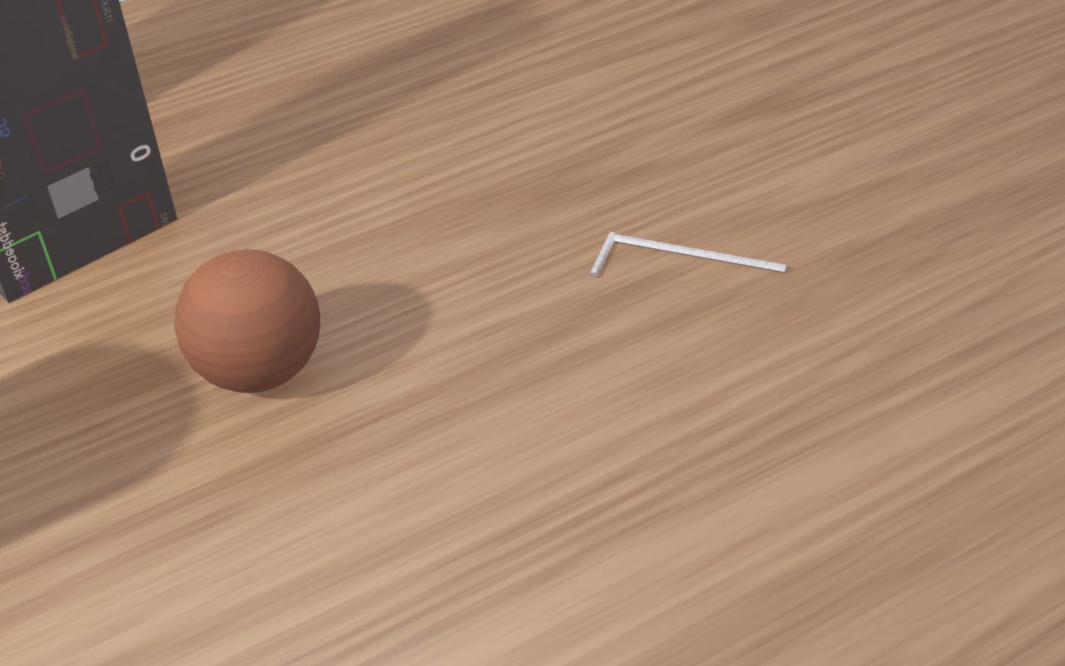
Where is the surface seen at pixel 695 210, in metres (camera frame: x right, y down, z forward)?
(0.075, -0.056, 0.634)

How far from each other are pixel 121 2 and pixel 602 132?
1.020 ft

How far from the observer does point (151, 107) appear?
715 millimetres

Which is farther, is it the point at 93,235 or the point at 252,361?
the point at 93,235

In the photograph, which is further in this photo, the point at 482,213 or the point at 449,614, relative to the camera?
the point at 482,213

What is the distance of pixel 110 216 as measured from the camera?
0.616m

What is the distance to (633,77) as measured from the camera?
0.719 metres

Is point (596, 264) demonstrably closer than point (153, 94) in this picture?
Yes

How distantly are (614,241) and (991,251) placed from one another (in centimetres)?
16.5

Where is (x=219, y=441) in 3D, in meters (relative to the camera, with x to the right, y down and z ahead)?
(-0.122, 0.042, 0.537)

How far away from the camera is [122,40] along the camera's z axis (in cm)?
57.6

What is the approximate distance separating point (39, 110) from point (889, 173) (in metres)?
0.381

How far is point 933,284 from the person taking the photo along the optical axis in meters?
0.589

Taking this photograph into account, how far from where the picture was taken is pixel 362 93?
71.8cm

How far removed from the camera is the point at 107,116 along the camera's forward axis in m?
0.590

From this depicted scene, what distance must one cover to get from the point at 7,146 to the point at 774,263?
0.326m

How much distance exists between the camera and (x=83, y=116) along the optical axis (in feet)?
1.908

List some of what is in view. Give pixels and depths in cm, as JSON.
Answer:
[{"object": "ball", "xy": [247, 320], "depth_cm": 51.8}]
